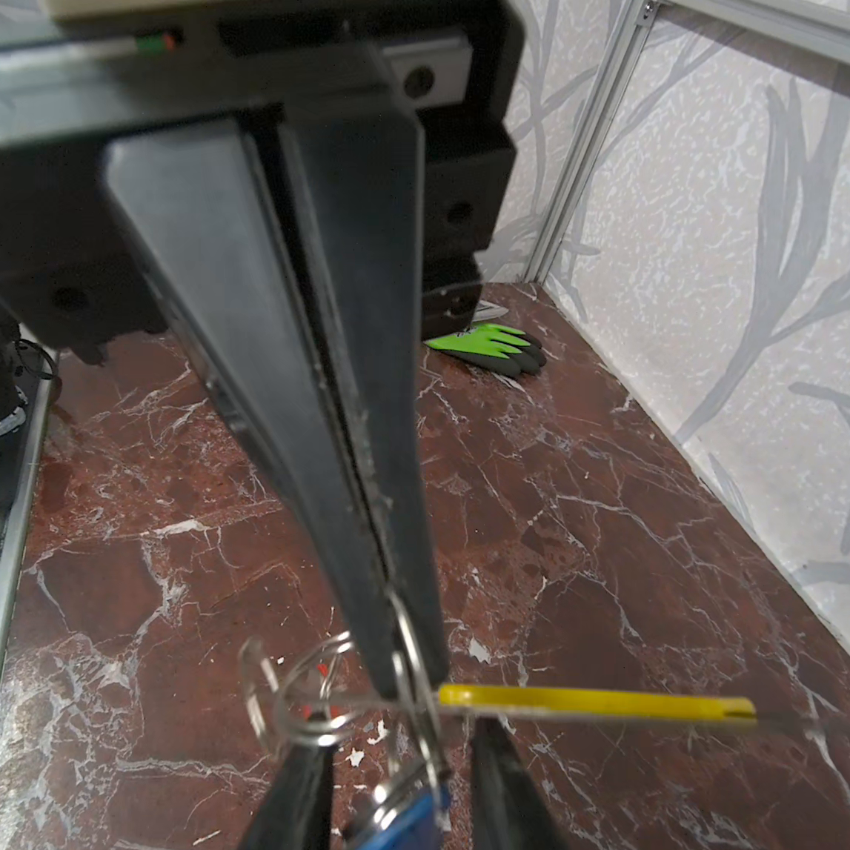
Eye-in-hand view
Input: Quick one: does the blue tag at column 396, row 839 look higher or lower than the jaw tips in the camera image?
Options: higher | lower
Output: lower
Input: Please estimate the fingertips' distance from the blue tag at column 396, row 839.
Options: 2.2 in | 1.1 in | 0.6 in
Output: 1.1 in
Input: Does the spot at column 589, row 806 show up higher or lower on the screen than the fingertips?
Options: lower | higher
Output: lower
